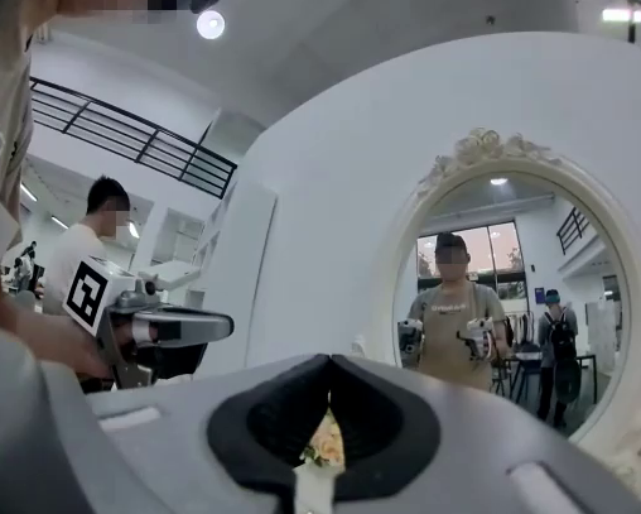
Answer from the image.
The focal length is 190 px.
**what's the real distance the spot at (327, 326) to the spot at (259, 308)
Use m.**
Approx. 0.486 m

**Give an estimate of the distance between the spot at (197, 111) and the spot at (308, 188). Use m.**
Approx. 3.972 m

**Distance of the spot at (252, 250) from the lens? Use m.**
Approx. 1.004 m

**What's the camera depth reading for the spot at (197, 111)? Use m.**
Approx. 2.878 m

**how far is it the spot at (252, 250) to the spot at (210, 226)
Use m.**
Approx. 0.732 m

